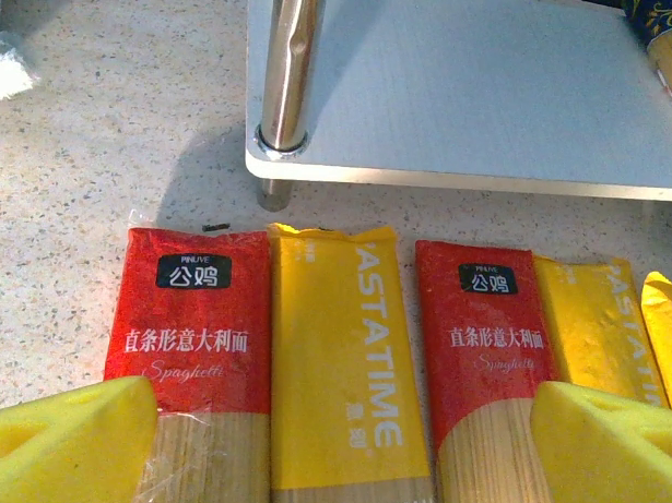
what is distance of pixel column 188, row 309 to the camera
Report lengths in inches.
Around 8.9 inches

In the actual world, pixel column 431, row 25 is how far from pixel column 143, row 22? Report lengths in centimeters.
Around 23.6 centimeters

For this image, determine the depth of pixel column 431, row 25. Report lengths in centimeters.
Around 32.3 centimeters

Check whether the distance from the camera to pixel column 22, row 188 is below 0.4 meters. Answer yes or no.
Yes

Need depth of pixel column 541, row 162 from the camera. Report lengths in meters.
Around 0.282 meters

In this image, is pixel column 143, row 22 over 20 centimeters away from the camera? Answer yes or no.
Yes

